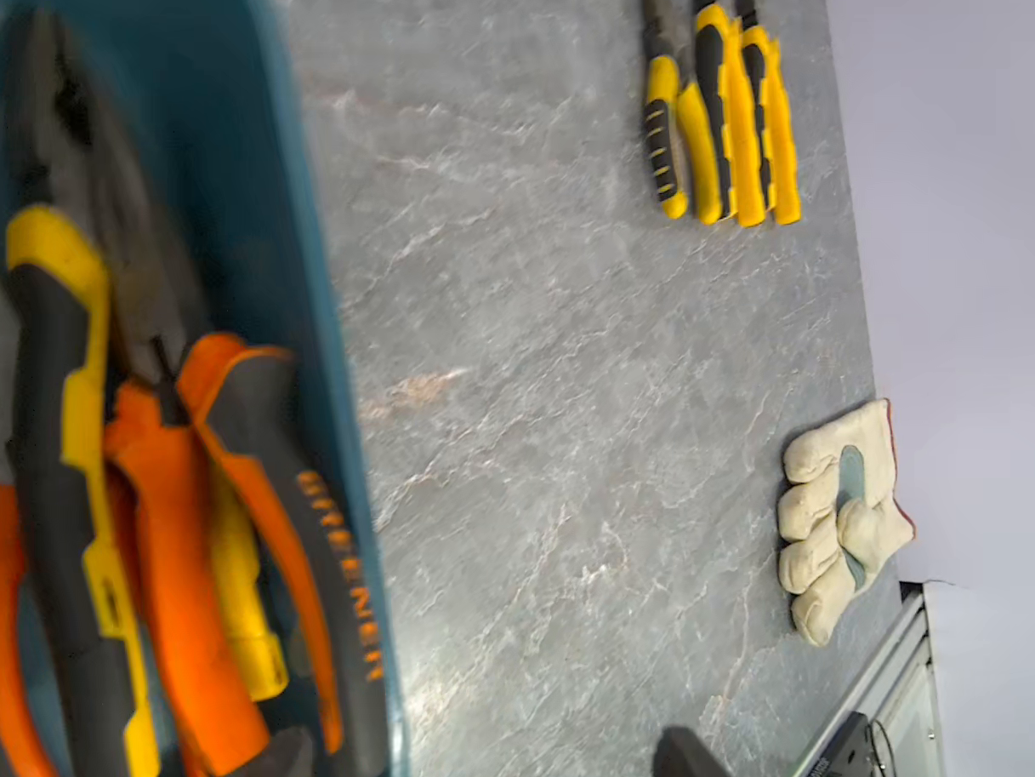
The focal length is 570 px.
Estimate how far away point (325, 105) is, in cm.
20.7
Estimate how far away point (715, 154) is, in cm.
35.8
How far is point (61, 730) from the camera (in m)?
0.147
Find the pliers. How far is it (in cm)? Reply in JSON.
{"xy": [94, 239], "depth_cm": 13.6}
